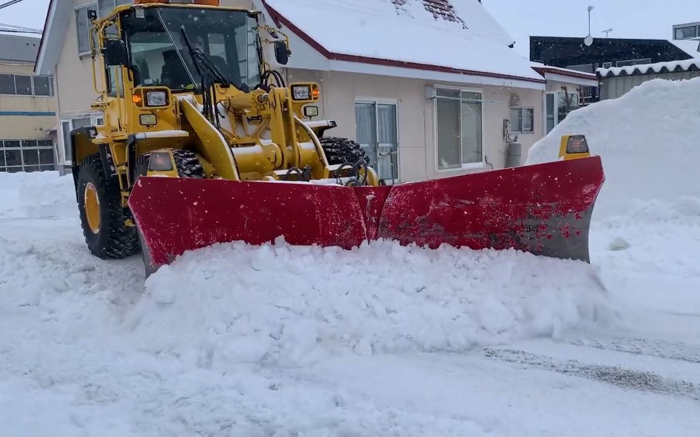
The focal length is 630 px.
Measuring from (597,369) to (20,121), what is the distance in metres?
31.6

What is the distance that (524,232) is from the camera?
4859 mm

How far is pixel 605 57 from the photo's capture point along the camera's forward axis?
3086 cm

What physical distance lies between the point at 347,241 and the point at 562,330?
1637 mm

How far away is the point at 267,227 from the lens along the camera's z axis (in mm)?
4688

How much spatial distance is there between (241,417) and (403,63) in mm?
9346

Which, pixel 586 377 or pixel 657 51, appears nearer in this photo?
pixel 586 377

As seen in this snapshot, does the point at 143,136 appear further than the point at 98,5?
No

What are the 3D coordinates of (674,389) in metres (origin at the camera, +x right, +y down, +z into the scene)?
(1.73, 0.91, 3.35)

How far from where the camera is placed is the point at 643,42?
30.2 meters

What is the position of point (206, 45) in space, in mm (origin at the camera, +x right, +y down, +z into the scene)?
(-1474, -1781, 6480)

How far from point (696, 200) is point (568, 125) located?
7.55 feet

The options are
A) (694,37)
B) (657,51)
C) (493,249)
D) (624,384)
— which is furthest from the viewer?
(694,37)

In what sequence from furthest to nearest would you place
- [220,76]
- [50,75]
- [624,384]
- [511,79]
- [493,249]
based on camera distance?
[50,75], [511,79], [220,76], [493,249], [624,384]

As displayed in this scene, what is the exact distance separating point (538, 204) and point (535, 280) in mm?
643

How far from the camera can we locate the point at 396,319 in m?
4.07

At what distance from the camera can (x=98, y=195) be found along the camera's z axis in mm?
6852

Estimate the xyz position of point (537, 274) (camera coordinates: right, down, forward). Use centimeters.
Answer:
(136, 40, 456)

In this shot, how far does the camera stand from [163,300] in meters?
4.34

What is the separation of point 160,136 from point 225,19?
175 centimetres

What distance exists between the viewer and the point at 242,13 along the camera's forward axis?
6738 mm

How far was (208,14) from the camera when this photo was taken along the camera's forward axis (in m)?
6.50
